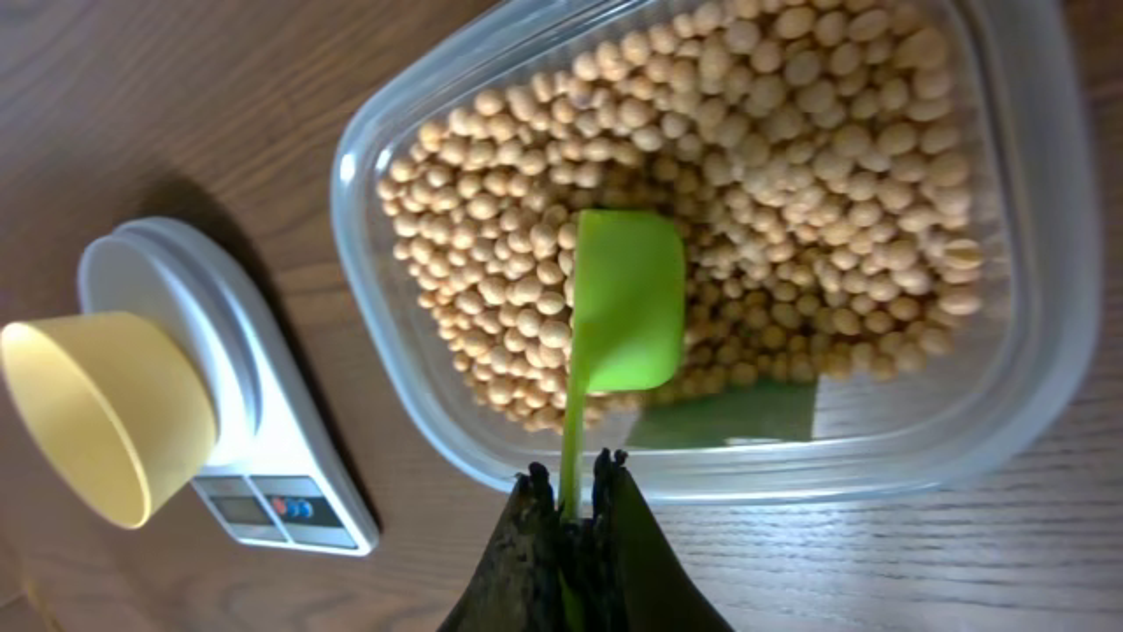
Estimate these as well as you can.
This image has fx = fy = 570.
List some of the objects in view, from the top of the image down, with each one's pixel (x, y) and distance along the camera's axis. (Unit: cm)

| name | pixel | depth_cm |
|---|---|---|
| clear plastic container | [1018, 362] | 9.6 |
| yellow cup | [111, 401] | 25.5 |
| white kitchen scale | [274, 476] | 33.3 |

